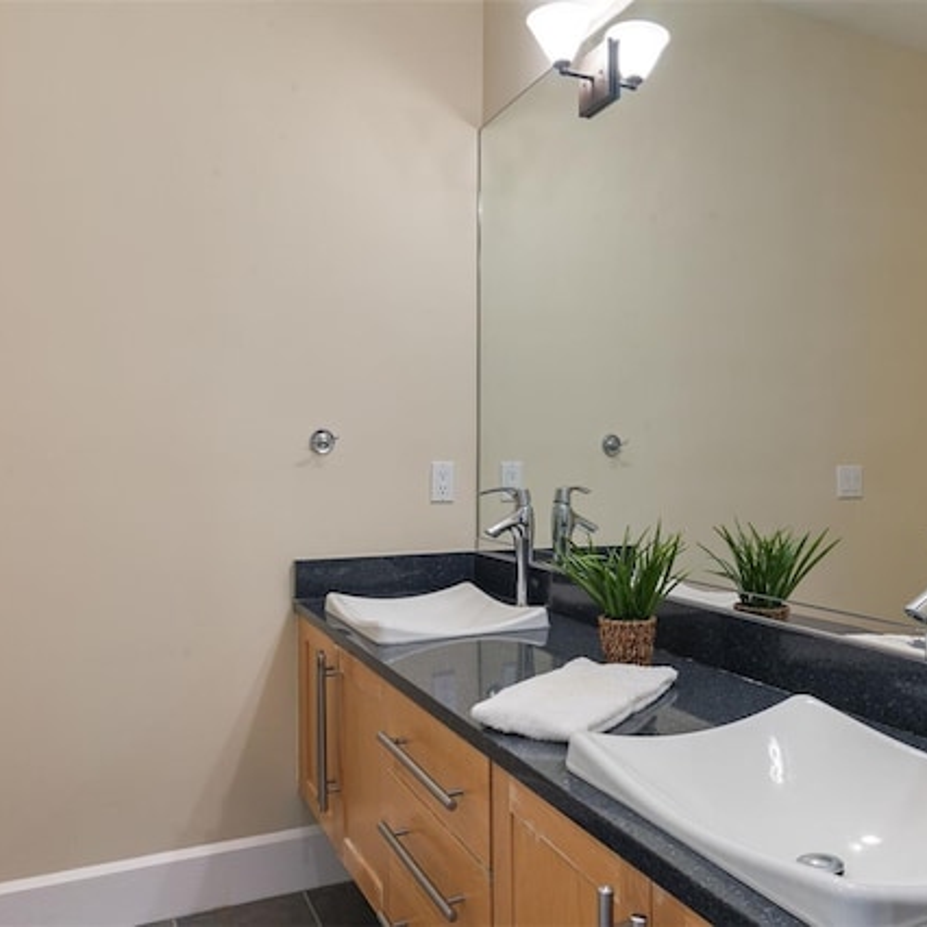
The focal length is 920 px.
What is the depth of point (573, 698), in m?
1.306
